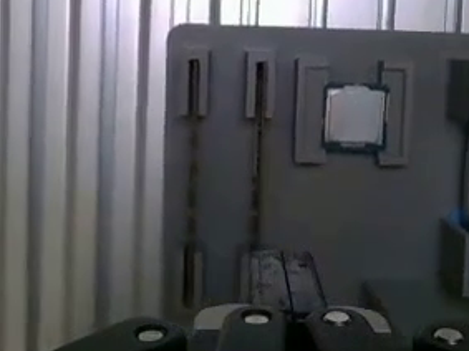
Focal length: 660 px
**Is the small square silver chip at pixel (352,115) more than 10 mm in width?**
yes

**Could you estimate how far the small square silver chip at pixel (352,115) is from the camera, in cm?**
36.0 cm

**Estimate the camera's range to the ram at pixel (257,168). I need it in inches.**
14.5 in

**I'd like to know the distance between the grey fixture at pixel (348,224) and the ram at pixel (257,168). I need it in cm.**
6.3 cm

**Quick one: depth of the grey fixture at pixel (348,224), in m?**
0.376 m

